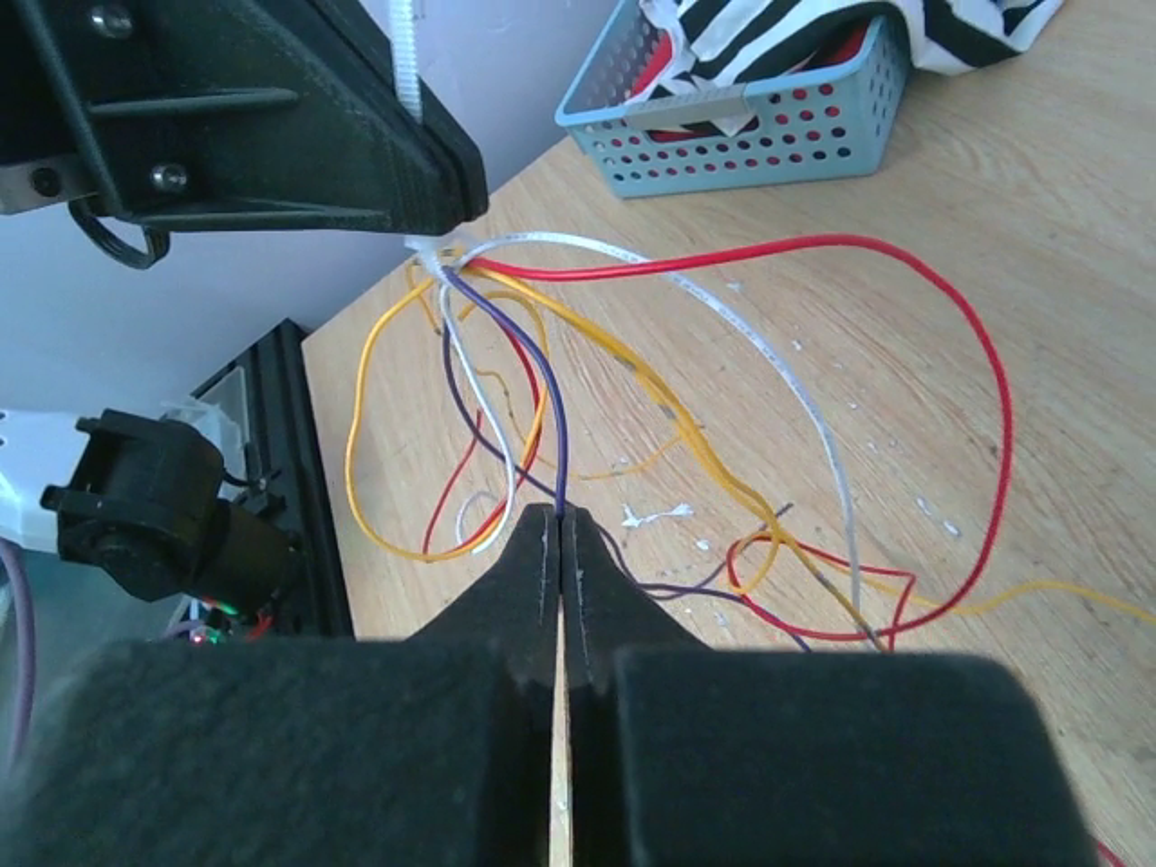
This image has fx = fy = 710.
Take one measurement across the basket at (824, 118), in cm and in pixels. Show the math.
True size: about 22.1 cm
Opposite edges: (565, 94), (895, 116)
Apparent size = sqrt((895 - 565)^2 + (116 - 94)^2) = 331 px
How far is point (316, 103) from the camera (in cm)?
12.6
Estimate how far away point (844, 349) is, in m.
0.37
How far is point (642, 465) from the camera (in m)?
0.40
